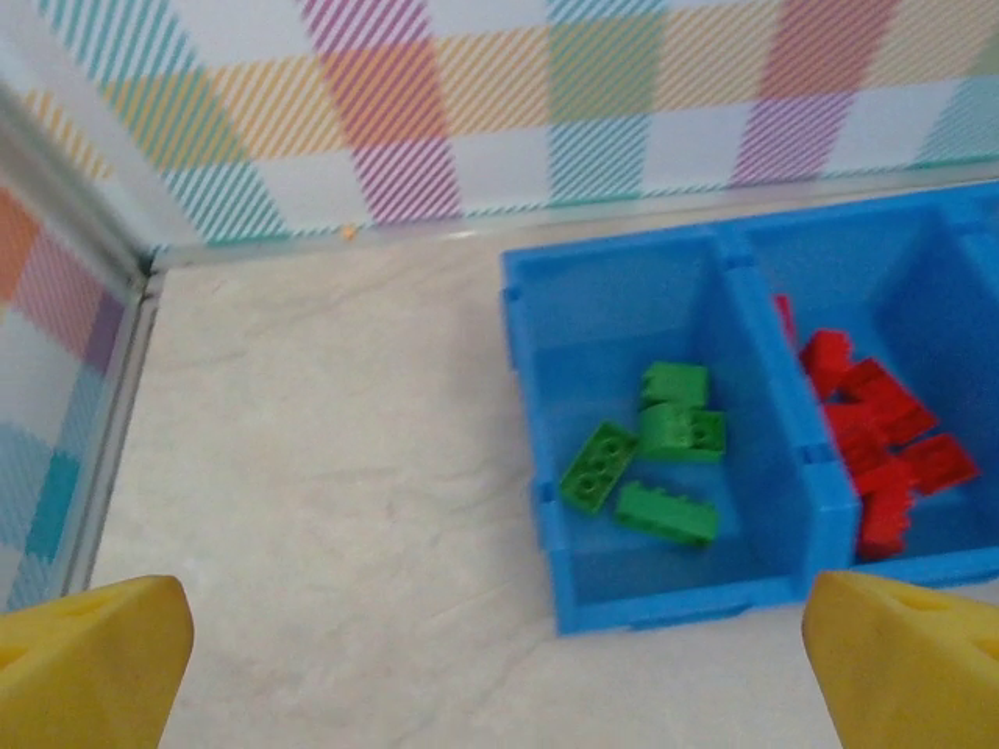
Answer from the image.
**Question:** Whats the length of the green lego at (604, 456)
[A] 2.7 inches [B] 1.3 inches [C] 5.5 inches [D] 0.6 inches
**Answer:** A

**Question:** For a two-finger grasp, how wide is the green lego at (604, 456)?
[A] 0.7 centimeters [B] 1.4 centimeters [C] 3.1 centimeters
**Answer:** C

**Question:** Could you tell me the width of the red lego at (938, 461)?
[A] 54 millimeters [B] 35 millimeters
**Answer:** B

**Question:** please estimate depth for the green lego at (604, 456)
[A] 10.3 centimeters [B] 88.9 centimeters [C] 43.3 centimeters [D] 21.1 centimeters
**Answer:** C

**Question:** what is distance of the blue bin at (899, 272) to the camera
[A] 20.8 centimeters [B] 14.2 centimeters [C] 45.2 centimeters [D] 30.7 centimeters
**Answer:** C

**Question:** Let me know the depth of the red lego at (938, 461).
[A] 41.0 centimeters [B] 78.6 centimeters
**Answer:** A

